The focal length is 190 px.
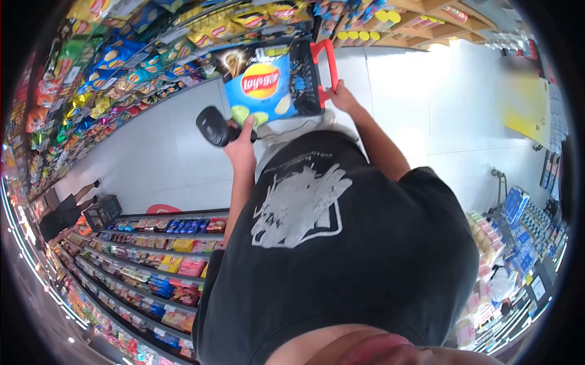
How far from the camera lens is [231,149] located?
0.405 metres

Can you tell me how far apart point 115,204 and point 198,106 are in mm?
1860

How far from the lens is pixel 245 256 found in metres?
0.242

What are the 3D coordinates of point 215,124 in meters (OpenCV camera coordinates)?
(-0.145, -0.117, 0.353)

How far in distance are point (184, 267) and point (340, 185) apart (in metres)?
1.415

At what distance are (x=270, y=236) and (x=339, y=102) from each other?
0.434 m

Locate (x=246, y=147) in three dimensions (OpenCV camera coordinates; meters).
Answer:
(-0.089, -0.075, 0.406)

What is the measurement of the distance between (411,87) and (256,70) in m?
1.443

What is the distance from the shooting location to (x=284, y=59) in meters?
0.324

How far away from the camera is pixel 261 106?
377 millimetres

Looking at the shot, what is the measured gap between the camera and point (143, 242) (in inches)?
59.63

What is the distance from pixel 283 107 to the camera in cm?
41.0

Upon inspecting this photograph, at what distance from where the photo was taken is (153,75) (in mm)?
650

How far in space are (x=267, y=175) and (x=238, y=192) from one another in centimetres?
8.2

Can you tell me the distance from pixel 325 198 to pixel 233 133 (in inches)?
10.62

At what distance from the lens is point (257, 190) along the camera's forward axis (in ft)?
1.255

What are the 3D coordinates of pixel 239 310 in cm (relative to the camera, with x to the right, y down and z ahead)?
(-5.7, 16.0, 18.5)

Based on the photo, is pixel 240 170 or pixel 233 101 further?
pixel 240 170

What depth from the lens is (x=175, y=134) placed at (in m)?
1.497
